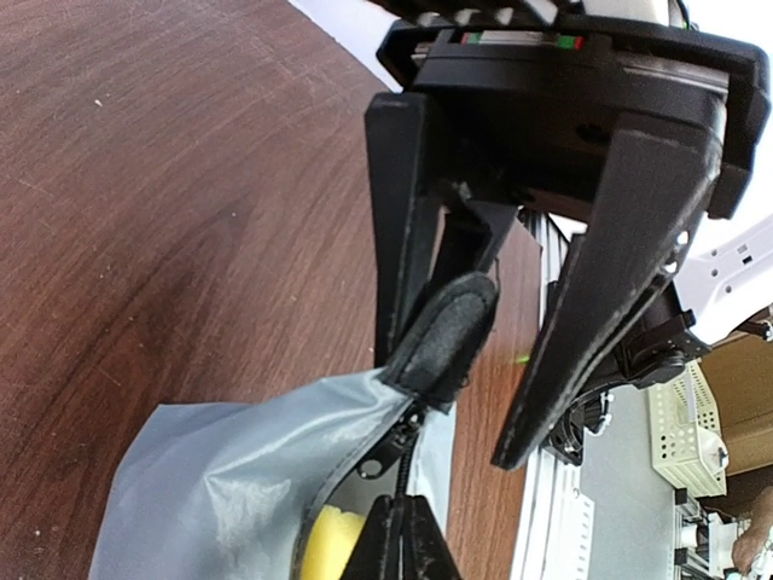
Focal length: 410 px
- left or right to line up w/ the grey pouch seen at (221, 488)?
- left
